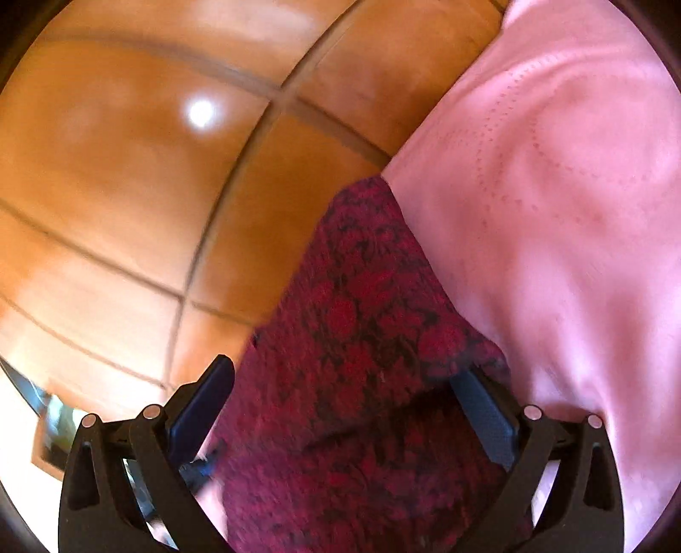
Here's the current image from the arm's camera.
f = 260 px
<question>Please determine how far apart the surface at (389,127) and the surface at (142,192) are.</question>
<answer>34.7 cm</answer>
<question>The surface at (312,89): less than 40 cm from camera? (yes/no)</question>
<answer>Yes</answer>
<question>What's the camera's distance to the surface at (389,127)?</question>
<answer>29.5 cm</answer>
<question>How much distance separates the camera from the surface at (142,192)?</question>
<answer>27.3 cm</answer>
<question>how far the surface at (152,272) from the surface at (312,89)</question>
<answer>36.3 cm</answer>
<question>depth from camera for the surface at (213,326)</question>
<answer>46.4 cm</answer>
